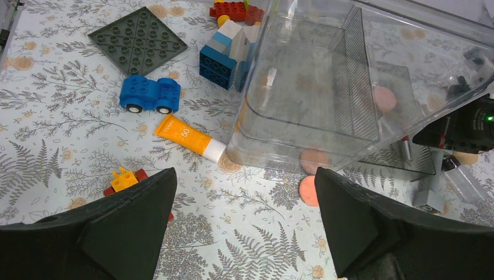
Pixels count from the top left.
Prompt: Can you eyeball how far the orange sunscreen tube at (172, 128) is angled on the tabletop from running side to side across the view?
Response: 27°

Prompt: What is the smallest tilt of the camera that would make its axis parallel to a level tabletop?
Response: 65°

